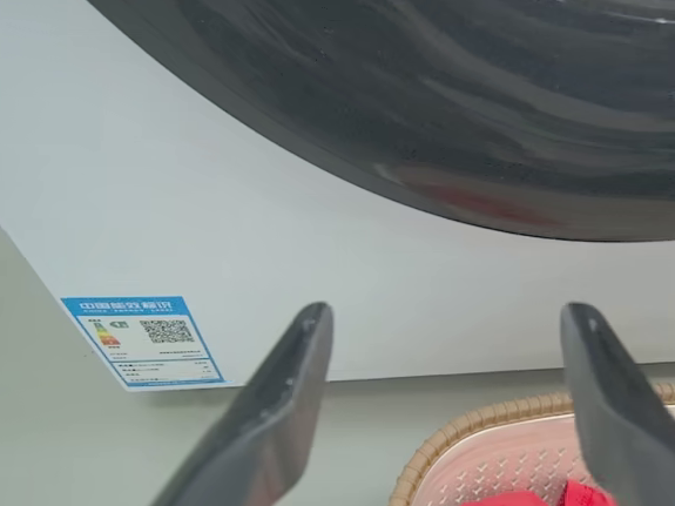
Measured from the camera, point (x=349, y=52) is 9in away.
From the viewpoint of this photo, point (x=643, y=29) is 8in away.
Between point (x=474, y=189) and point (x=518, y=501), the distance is 7in.
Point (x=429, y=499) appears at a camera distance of 11in.
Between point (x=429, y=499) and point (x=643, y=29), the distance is 9in.
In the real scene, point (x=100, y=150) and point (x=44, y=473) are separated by 10in, point to point.
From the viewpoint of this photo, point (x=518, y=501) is 12in away.
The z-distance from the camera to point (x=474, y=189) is 10in.
